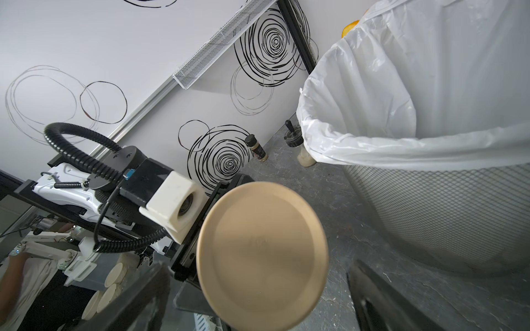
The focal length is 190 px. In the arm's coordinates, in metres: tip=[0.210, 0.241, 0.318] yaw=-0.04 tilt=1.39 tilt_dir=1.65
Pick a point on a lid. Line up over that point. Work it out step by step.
Lid: pixel (263, 255)
Spot straight below the gripper: (269, 276)
Gap right in the picture ≈ 0.000 m
Gap up in the picture ≈ 0.010 m
Picture right, in the arm's axes = (cos(yaw), sin(yaw)) = (cos(-0.04), sin(-0.04)) = (0.999, -0.040)
Picture up, in the arm's axes = (-sin(yaw), cos(yaw)) = (0.040, 0.999)
Move = gap right * picture right + gap up * picture up = 0.000 * (0.999, -0.040) + 0.010 * (0.040, 0.999) = (0.000, 0.010) m
Target = tip + move = (0.210, 0.241) + (0.000, 0.010) = (0.210, 0.251) m
Length of the move = sqrt(0.000^2 + 0.010^2) = 0.010 m
Already lined up (within 0.02 m)? 0.010 < 0.02, so yes
